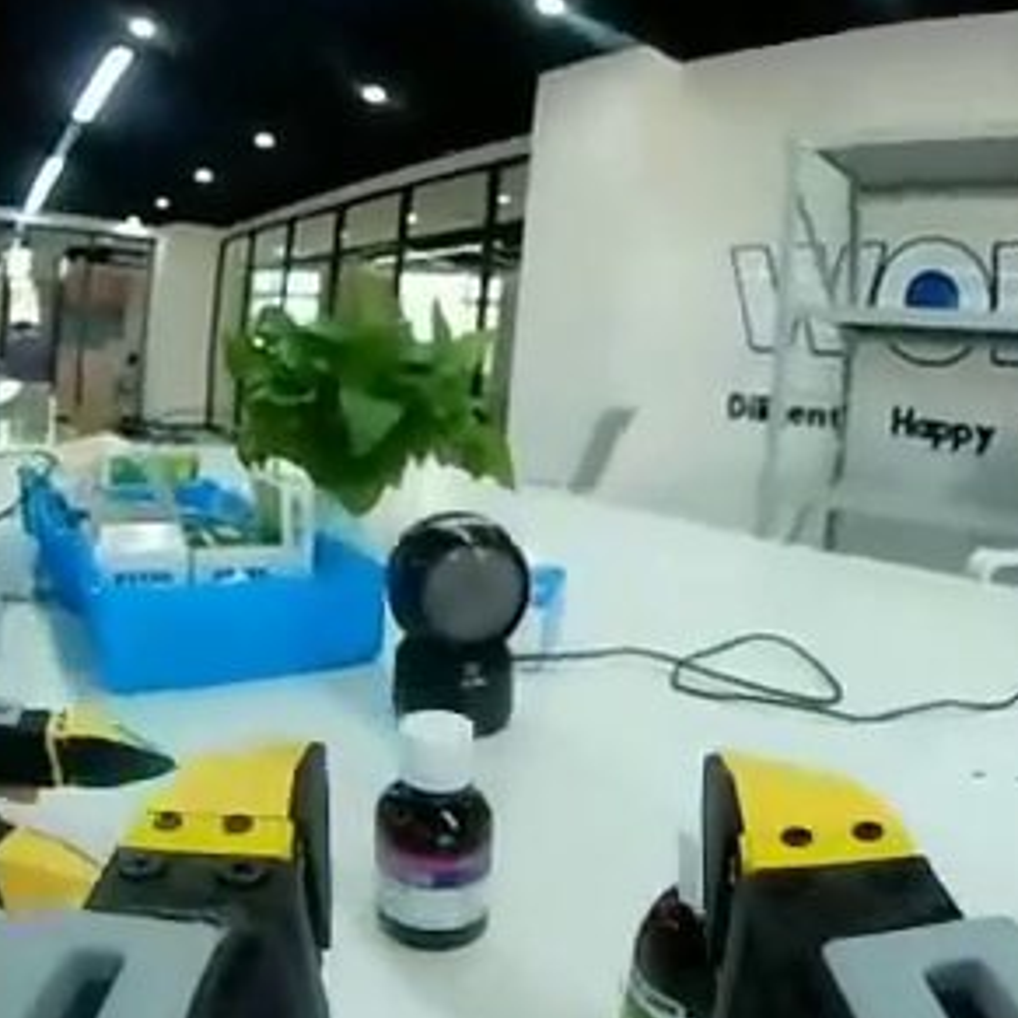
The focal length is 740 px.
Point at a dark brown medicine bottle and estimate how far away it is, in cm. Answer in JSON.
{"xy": [435, 823], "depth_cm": 23.7}
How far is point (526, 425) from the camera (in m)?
3.563
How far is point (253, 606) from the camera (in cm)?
46.8
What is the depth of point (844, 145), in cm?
212.0
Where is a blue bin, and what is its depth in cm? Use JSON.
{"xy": [166, 638], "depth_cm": 42.6}
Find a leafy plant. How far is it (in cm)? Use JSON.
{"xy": [351, 397], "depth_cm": 76.5}
